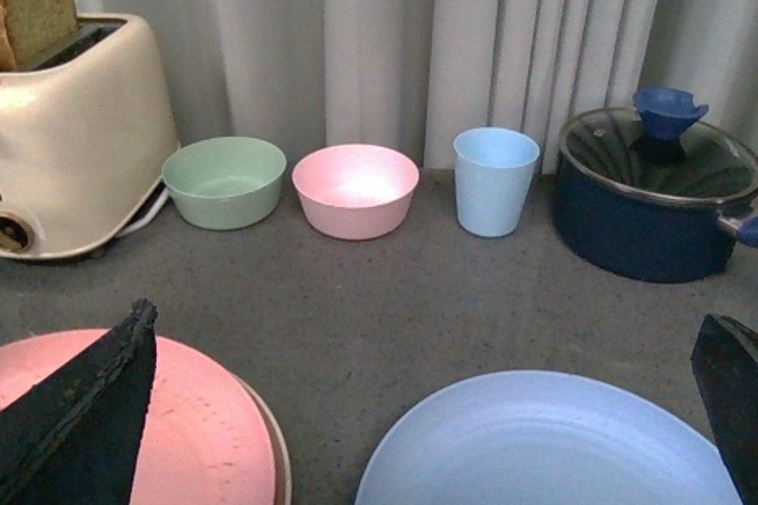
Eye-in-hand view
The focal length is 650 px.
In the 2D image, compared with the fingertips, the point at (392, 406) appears lower.
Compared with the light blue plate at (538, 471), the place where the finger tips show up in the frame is higher.
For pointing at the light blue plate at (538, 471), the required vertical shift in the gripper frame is down.
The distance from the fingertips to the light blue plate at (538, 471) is 33.3 cm.
